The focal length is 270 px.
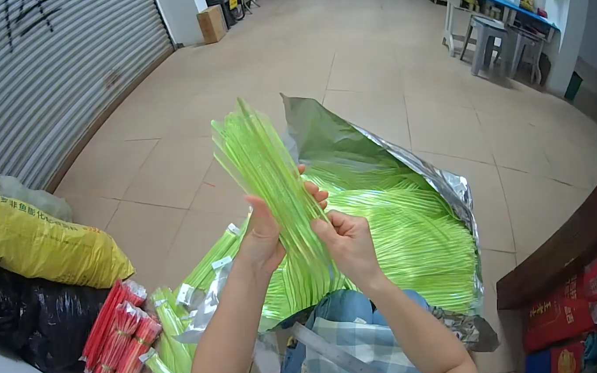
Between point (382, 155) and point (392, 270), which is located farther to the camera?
point (382, 155)

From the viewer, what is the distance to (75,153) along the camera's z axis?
5.707ft

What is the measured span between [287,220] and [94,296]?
3.524ft

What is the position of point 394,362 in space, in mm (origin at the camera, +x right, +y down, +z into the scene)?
(176, 298, 375)

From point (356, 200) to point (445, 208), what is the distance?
0.329 meters

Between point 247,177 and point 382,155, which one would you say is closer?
point 247,177

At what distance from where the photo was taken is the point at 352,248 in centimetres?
29.9

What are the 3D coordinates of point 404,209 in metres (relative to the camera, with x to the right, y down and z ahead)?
(0.375, 0.073, 0.902)

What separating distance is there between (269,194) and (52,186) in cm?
226.5

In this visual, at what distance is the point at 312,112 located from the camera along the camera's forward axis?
1090 millimetres

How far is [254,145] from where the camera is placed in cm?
30.8

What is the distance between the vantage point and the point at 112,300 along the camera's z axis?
80.6cm

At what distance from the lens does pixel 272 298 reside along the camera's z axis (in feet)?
2.740

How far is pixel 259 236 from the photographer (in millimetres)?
299

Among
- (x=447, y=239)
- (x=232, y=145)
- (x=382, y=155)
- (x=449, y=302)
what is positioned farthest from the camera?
(x=382, y=155)

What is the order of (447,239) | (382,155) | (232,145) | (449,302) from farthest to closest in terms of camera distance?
(382,155) > (447,239) > (449,302) > (232,145)

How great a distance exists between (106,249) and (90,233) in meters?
0.122

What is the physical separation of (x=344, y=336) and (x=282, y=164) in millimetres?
316

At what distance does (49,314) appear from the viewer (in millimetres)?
542

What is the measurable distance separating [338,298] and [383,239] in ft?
1.196

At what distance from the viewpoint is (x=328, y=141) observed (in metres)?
1.142

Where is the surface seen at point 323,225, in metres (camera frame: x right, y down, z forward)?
(0.030, 0.045, 0.313)

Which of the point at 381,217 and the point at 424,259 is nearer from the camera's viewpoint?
the point at 424,259
